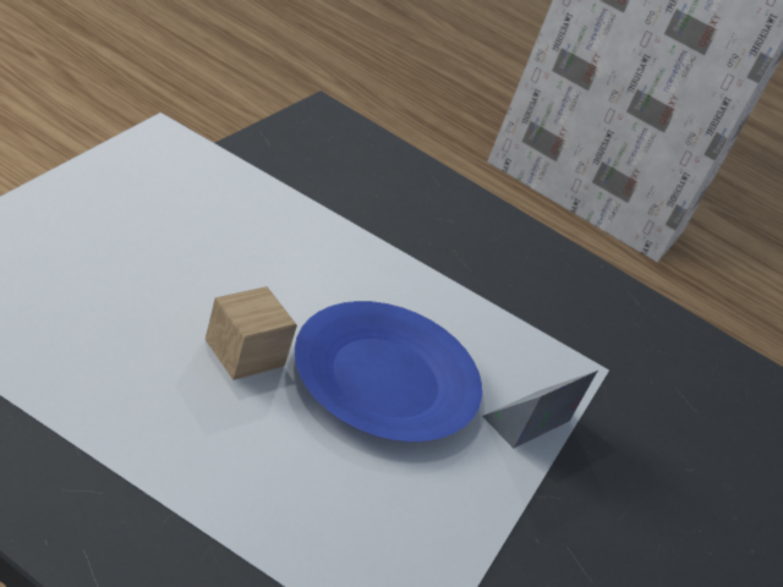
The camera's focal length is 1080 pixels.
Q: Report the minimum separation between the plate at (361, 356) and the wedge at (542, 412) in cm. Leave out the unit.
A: 1.2
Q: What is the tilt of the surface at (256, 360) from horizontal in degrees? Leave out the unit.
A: 90
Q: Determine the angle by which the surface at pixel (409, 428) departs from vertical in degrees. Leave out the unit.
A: 73
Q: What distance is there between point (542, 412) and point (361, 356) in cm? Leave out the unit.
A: 15.6
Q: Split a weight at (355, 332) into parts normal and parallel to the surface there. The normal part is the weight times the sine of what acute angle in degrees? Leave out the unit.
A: 64
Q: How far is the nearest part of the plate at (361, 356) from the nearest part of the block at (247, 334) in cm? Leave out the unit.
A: 0.5
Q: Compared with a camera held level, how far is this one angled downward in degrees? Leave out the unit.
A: 38
